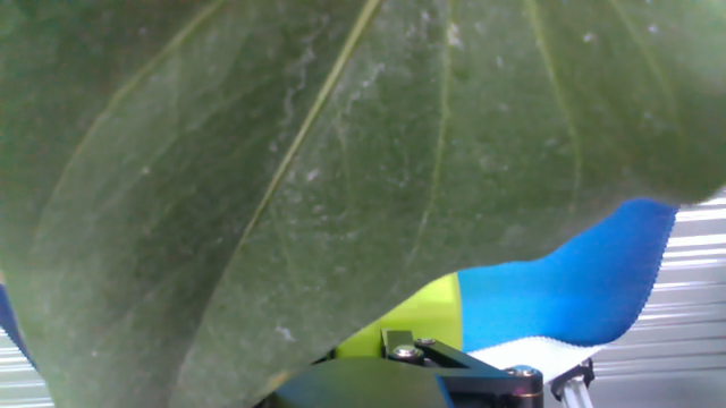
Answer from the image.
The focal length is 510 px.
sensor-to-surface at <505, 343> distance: 71.9 centimetres
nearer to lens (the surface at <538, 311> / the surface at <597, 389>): The surface at <538, 311>
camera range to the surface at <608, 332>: 70.8 centimetres
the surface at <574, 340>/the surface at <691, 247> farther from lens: The surface at <574, 340>
